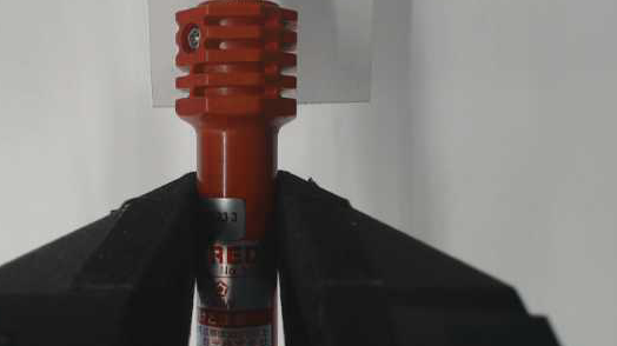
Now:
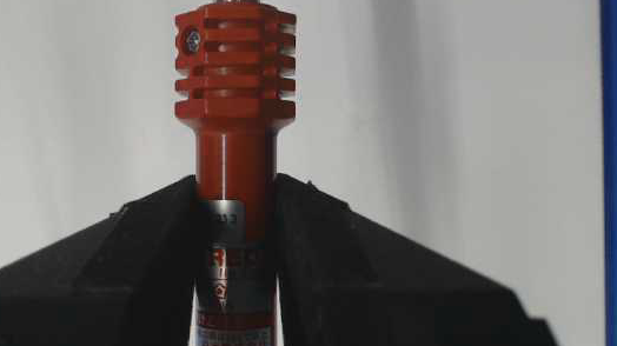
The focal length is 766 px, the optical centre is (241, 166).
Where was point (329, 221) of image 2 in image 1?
on the gripper
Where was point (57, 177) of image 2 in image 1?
out of view
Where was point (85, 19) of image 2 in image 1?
hidden
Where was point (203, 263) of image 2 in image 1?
moved
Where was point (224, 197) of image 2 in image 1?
moved
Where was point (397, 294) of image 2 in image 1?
on the gripper
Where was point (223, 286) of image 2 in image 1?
moved
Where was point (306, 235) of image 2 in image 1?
on the gripper
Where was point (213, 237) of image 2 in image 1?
moved
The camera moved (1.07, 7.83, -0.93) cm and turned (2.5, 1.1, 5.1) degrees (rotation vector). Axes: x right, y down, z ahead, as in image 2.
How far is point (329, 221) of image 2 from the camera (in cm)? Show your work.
Same point in image 1: it moves with the camera, so can't triangulate
Depth ~ 11.1 cm
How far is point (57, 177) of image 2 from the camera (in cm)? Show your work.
Same point in image 1: out of view, so can't triangulate
Depth ~ 23.7 cm
